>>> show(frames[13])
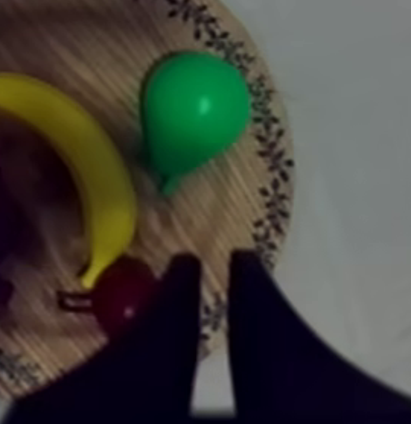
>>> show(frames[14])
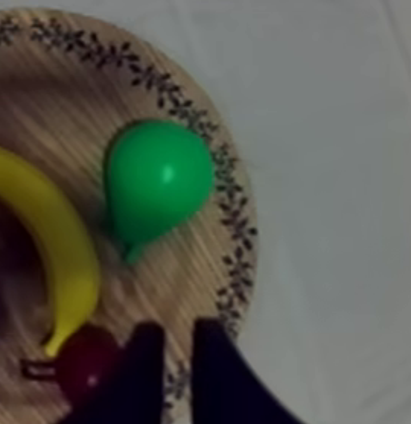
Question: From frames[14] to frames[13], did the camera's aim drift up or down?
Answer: down

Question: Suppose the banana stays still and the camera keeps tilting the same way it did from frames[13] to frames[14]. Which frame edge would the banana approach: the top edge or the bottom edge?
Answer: the bottom edge

